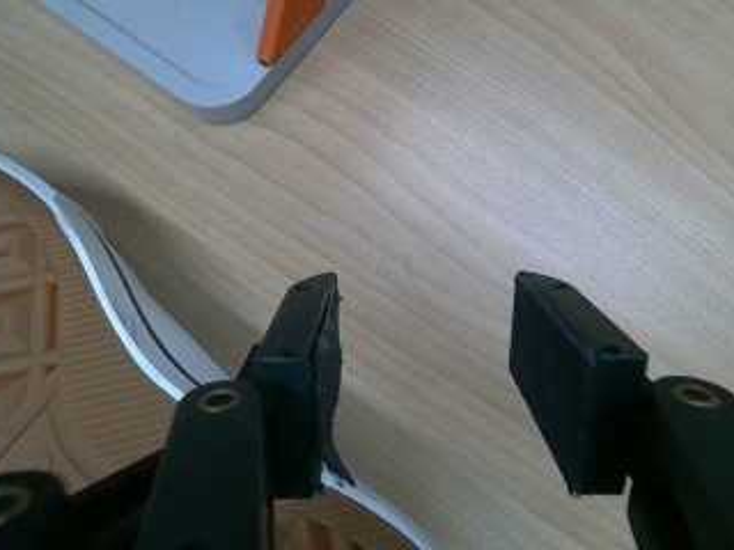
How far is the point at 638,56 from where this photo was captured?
0.701ft

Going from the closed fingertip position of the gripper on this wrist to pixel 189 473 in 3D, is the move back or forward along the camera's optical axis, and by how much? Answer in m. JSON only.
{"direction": "back", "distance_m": 0.056}

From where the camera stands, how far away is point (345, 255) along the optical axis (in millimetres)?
198

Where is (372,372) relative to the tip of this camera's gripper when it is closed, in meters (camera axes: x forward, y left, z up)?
(0.078, 0.011, -0.031)

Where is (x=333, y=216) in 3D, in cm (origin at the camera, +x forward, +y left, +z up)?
(20.1, 1.3, 2.3)

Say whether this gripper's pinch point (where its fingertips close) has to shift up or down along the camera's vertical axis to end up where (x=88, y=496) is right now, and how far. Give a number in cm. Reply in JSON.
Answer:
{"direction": "down", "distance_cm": 2.0}

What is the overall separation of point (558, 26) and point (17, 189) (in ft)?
0.717

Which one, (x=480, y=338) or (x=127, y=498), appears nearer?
(x=127, y=498)

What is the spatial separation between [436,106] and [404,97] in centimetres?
1.4

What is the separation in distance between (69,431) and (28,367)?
0.021 meters

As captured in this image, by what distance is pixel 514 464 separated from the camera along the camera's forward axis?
0.183 meters

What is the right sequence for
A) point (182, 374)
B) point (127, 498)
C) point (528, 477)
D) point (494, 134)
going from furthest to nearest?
point (494, 134) → point (528, 477) → point (182, 374) → point (127, 498)

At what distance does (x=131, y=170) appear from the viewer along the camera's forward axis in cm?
20.5

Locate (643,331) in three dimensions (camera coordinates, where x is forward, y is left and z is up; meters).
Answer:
(0.192, -0.109, -0.022)

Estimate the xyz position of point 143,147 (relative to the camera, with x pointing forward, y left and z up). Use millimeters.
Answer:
(207, 91, 52)

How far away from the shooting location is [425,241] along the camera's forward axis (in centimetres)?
19.9

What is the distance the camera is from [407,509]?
181mm

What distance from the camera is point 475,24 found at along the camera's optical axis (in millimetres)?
217

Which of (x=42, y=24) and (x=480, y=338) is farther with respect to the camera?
(x=42, y=24)

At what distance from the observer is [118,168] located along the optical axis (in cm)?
20.5

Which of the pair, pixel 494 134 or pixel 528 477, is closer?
pixel 528 477

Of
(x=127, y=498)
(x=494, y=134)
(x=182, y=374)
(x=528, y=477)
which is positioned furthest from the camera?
(x=494, y=134)

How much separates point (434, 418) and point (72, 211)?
0.461ft

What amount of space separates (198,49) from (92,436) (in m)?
0.153

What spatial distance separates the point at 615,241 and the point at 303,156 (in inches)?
5.19

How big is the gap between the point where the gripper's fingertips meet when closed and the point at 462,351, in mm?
85

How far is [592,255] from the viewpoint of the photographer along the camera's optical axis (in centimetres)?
19.7
